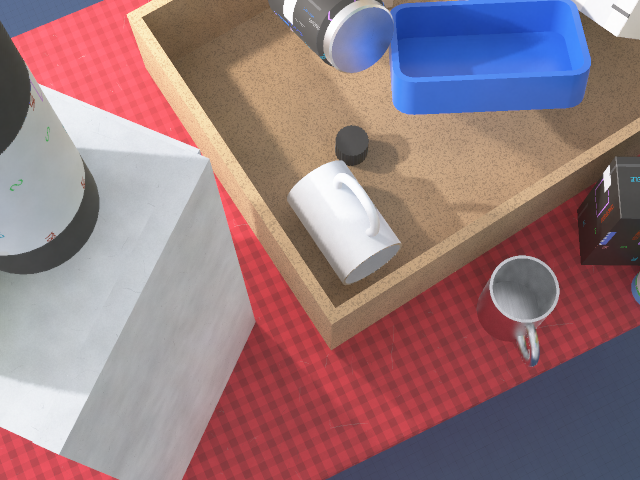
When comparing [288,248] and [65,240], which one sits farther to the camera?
[288,248]

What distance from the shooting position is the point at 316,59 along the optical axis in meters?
1.16

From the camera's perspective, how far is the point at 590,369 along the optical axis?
194.0 centimetres

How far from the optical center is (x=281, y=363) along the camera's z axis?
1051 millimetres

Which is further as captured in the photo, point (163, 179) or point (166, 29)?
point (166, 29)

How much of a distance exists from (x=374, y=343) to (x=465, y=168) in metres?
0.23

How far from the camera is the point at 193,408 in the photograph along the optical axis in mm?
922

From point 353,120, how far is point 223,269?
0.38 metres

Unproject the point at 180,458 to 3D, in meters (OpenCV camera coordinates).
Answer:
(-0.135, 0.212, 0.959)

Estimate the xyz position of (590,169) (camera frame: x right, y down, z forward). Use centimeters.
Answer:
(28.2, -7.3, 102.9)

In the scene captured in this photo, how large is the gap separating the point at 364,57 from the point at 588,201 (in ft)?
0.94

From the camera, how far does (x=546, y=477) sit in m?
1.88

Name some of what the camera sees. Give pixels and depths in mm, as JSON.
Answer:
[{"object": "jar", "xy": [340, 29], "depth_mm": 967}, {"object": "tray", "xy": [487, 50], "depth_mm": 1062}]

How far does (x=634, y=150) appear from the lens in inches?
42.66

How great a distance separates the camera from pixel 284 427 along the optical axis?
1.03m

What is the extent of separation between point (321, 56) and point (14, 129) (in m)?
0.57

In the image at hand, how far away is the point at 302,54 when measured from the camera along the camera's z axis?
1.16 meters

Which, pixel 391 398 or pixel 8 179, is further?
pixel 391 398
